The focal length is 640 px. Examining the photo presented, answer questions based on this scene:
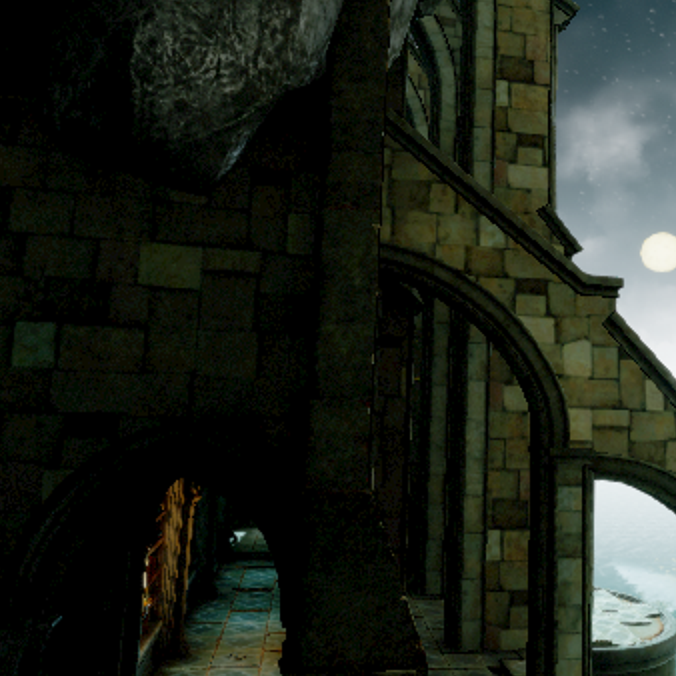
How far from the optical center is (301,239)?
6.31 m

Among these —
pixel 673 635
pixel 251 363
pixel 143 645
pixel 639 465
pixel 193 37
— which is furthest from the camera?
pixel 673 635

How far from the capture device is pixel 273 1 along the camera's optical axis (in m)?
5.64

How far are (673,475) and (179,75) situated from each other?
9.54m

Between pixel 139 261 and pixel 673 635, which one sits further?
pixel 673 635

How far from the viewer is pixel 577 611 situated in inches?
388

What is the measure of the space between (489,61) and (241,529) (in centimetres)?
2012

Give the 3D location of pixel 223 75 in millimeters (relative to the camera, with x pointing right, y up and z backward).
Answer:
(-949, 2258, -5627)

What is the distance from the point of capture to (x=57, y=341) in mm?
6119

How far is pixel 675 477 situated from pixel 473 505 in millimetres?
4930

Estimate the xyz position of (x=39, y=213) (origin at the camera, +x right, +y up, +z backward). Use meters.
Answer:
(-2.65, 1.14, -6.23)

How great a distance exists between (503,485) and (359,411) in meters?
9.38

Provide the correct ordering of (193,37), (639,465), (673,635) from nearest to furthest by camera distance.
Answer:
(193,37) → (639,465) → (673,635)

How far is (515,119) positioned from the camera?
15166 millimetres

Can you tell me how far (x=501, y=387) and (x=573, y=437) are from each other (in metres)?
4.31

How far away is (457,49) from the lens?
19.8 meters

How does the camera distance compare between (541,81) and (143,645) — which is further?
(541,81)

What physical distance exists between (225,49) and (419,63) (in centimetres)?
2075

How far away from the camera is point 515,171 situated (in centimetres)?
1503

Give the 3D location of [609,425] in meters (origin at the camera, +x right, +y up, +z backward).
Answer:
(4.57, -1.46, -10.26)

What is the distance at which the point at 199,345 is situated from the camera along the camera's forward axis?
617 centimetres

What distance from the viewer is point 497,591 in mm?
14039

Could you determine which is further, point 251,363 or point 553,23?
point 553,23
